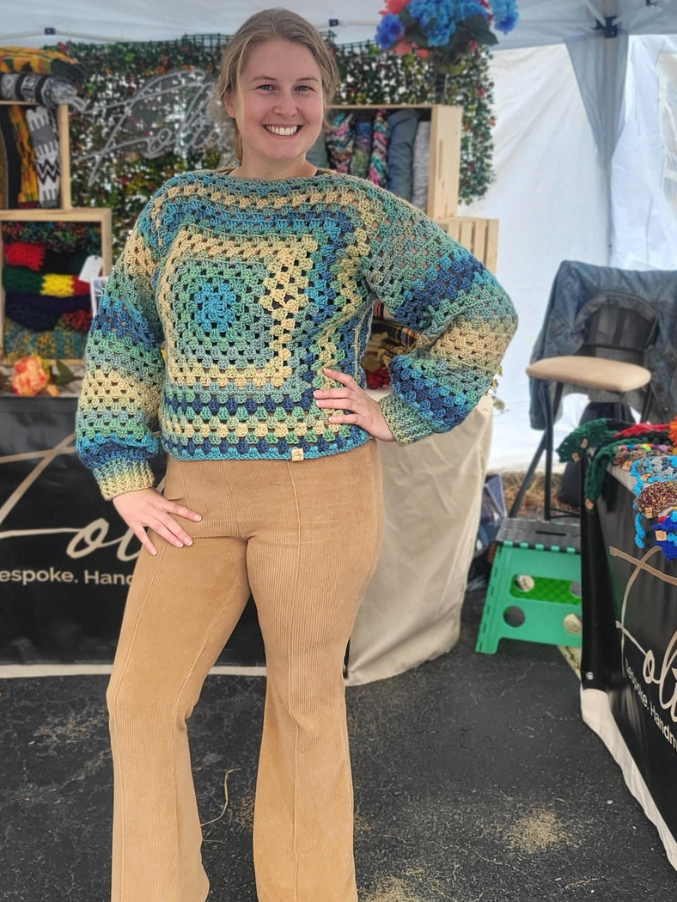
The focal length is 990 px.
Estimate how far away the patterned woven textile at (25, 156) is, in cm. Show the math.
Edges: (19, 105), (29, 208)
Physical size ≈ 33.3 cm
Size in pixels = √((29 - 19)² + (208 - 105)²) = 103 px
Distance from the camera = focal length × physical size / size in pixels = 990 × 33.3 / 103 = 320.1 cm
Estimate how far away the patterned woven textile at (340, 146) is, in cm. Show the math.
Edges: (339, 112), (339, 172)
Physical size ≈ 18.5 cm
Size in pixels = 172 - 112 = 60 px
Distance from the camera = focal length × physical size / size in pixels = 990 × 18.5 / 60 = 305.2 cm
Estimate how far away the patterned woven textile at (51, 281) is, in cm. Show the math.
Edges: (2, 277), (89, 290)
Physical size ≈ 29.4 cm
Size in pixels = √((89 - 2)² + (290 - 277)²) = 88 px
Distance from the camera = focal length × physical size / size in pixels = 990 × 29.4 / 88 = 330.8 cm
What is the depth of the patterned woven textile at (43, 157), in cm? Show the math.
Edges: (38, 106), (53, 207)
Physical size ≈ 33.0 cm
Size in pixels = √((53 - 38)² + (207 - 106)²) = 102 px
Distance from the camera = focal length × physical size / size in pixels = 990 × 33.0 / 102 = 320.3 cm
